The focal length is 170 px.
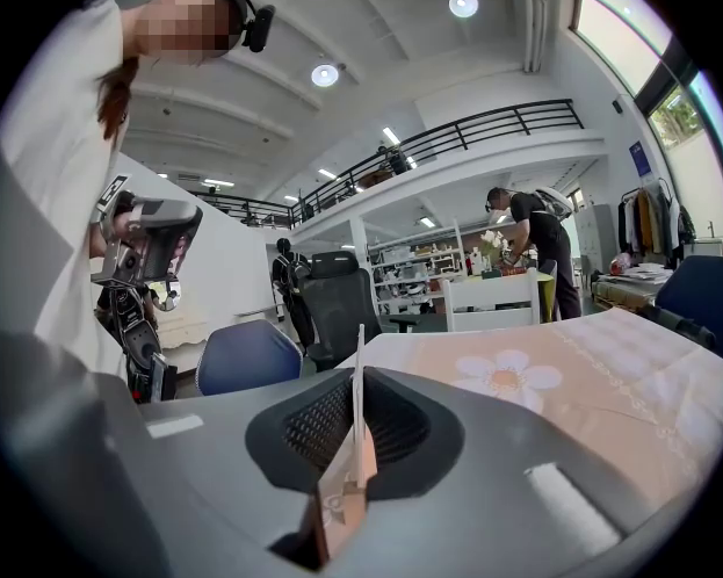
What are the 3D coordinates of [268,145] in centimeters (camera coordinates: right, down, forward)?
(-313.8, -479.8, 447.7)

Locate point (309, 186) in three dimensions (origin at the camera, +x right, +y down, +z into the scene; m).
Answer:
(-2.382, -4.657, 7.106)

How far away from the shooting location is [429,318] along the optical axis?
124.34 inches

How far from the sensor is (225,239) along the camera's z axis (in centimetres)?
224.5

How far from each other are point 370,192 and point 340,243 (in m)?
3.635

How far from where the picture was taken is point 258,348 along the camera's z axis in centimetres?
69.0

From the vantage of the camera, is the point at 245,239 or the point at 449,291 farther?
the point at 245,239

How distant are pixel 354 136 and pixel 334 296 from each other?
6.057 metres

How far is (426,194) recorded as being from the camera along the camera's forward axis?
9.944 ft

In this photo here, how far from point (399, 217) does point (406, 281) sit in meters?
2.488

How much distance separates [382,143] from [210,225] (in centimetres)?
591.7

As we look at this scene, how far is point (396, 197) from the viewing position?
319.0 cm

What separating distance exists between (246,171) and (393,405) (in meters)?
8.306

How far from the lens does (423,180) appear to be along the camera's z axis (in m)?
2.823

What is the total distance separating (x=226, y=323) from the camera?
201.5 cm

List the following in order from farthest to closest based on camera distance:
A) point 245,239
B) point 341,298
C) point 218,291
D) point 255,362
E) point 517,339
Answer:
point 245,239 → point 218,291 → point 341,298 → point 255,362 → point 517,339

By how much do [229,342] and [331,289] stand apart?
2.227ft

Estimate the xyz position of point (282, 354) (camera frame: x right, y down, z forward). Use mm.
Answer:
(-352, 295, 725)

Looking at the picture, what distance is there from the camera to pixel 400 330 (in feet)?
3.638

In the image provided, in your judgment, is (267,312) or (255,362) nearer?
(255,362)

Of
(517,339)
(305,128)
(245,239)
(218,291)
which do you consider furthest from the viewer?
(305,128)

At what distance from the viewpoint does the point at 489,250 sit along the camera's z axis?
1081 millimetres

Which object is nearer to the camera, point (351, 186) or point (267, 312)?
point (267, 312)
